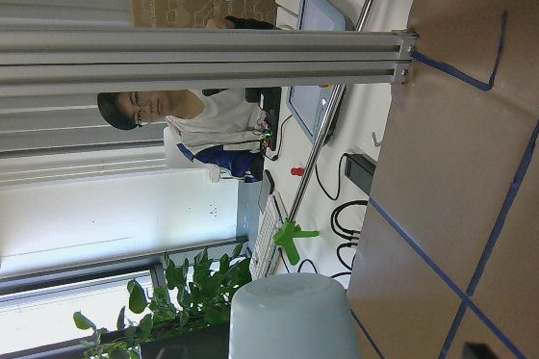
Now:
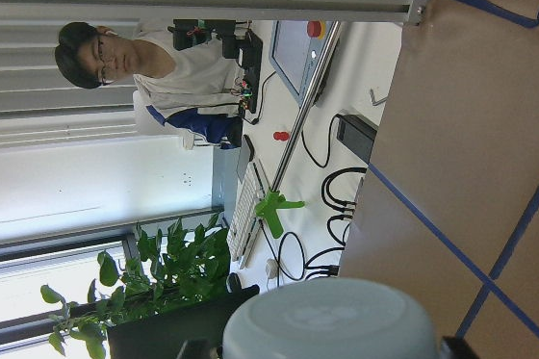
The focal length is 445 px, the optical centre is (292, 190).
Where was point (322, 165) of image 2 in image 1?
[334, 197]
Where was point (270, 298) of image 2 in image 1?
[262, 281]
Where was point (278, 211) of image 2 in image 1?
[295, 240]
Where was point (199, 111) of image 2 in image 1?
[225, 147]
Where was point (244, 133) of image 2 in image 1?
[265, 168]
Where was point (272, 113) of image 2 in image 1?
[290, 150]
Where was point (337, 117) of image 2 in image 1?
[345, 156]
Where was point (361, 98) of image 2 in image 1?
[365, 140]
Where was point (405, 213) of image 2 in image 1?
[399, 240]
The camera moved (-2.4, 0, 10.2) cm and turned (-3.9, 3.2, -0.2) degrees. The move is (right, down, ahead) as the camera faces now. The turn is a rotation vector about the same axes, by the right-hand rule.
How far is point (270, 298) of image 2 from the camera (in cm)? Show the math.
In image 1: (262, 281)
Lens distortion: small
Corrected for the turn = (262, 281) rotated by (3.9, -3.2, 0.2) degrees = (237, 250)
Disparity in y = 250 - 298 = -48 px
Pixels from centre = 250 - 190 = 60 px
Depth = (focal length × move down - pixels from centre × move ahead) / disparity = (445 × 0 - 60 × 10.2) / (-48) = (0 - 612) / (-48) = -612 / (-48) = 12.8 cm
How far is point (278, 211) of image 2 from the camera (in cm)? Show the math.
In image 1: (295, 240)
Lens distortion: small
Corrected for the turn = (295, 240) rotated by (3.9, -3.2, 0.2) degrees = (270, 210)
Disparity in x = 270 - 278 = -8 px, too small to triangulate
Estimated depth ≈ 116.4 cm
